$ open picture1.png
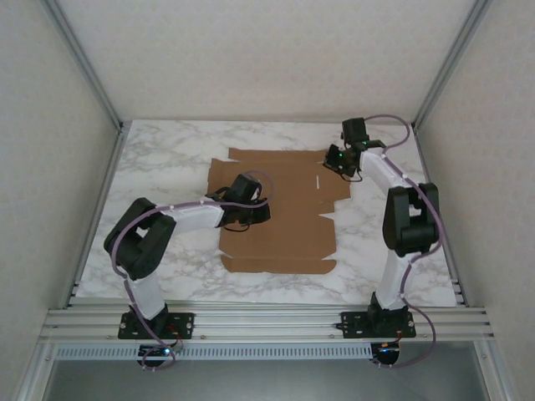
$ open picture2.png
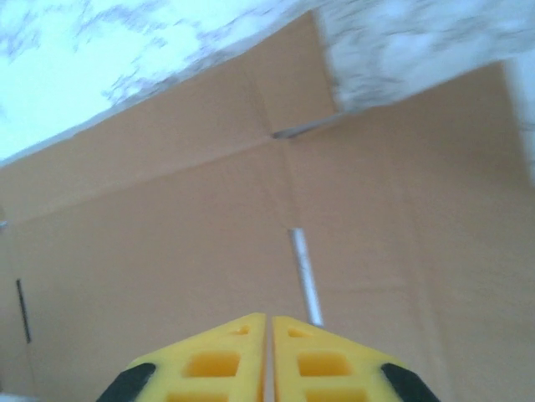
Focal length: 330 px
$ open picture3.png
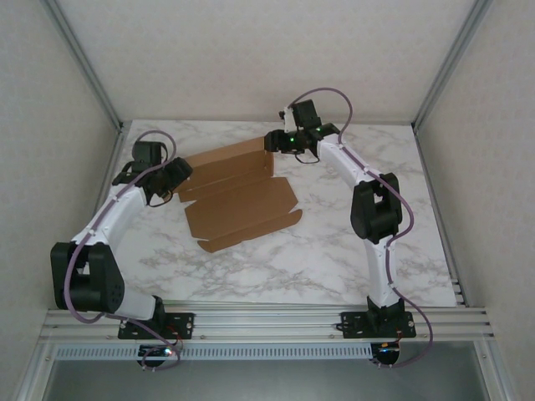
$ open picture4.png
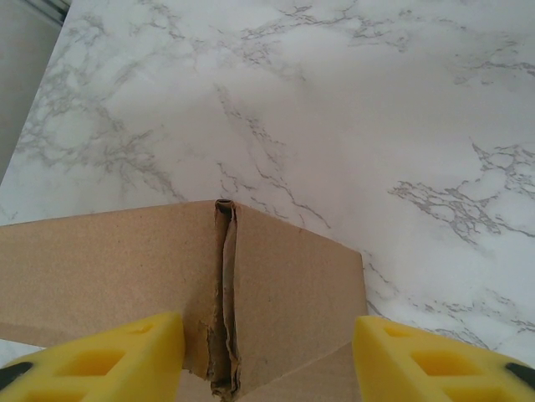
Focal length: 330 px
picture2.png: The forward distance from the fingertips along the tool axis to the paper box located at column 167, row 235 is 124 millimetres.
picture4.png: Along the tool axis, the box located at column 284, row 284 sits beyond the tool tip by 23 millimetres.
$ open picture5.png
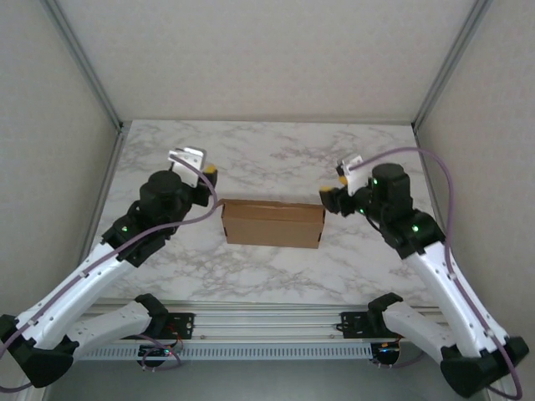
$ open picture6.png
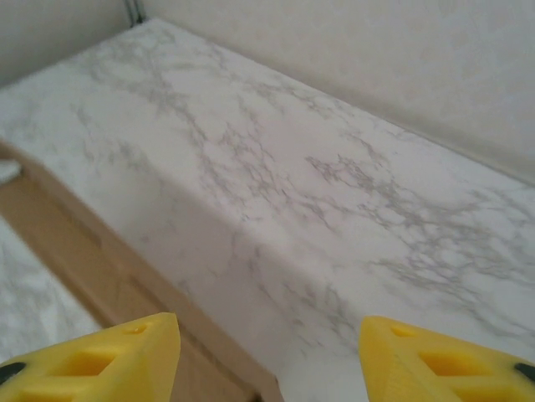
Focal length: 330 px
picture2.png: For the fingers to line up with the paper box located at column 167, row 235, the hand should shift 70 millimetres to the left.
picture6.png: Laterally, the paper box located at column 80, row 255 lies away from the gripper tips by 141 millimetres to the left.
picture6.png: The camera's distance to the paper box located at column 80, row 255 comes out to 242 millimetres.
